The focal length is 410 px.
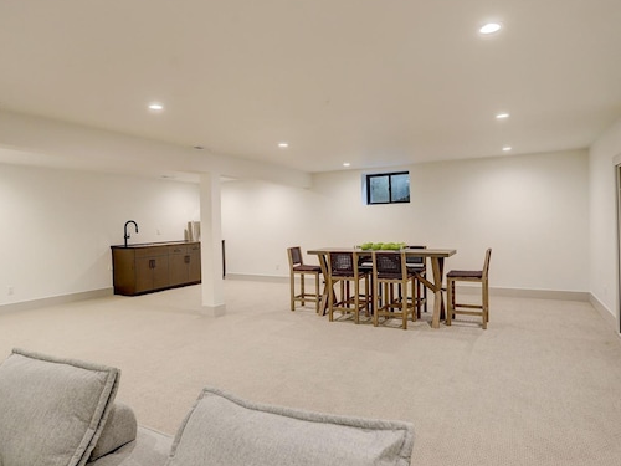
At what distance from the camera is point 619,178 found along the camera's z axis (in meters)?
4.42

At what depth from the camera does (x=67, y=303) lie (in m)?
6.78

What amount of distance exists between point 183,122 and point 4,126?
1.51 metres

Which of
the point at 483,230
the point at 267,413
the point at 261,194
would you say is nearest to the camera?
the point at 267,413

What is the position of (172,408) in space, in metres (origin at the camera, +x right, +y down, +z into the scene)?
(-0.96, 1.21, 2.87)

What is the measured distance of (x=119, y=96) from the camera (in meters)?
3.22

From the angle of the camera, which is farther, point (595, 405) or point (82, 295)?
point (82, 295)

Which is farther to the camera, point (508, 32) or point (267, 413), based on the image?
point (508, 32)

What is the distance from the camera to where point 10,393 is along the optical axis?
1.44 m

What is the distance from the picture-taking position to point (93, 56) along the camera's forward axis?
247 cm

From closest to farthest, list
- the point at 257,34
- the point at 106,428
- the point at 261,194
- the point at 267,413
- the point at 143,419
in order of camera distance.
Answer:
the point at 267,413 → the point at 106,428 → the point at 257,34 → the point at 143,419 → the point at 261,194

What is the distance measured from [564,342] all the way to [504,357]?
0.88m

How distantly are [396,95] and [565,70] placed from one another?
1.18m

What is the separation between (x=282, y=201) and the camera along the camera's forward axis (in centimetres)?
886

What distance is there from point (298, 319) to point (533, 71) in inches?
150

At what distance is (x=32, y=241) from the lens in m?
6.43

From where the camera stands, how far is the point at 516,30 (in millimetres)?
2279

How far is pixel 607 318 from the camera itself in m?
4.94

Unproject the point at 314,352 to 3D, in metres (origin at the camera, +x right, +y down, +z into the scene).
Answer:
(0.04, 1.17, 4.07)

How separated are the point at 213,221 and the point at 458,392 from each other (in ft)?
12.7

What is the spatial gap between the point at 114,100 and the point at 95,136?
1.16 metres

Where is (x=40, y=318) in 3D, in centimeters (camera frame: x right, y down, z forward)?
(-375, 119, 568)
